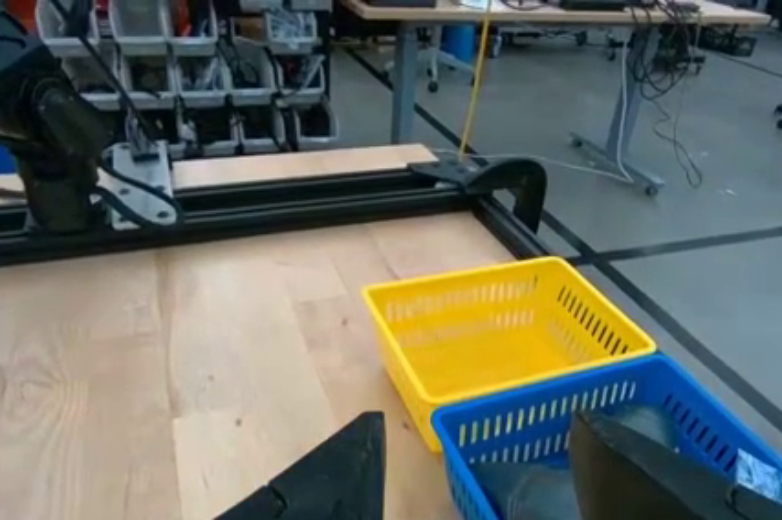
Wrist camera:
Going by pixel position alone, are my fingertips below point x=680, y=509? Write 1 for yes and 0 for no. 0
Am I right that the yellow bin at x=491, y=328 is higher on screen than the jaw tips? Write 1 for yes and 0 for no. 1
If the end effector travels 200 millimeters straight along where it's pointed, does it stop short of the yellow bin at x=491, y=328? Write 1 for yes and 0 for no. 1
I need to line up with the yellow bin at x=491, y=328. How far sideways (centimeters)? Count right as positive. 4.2
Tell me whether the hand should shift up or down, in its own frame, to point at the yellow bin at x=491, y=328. down
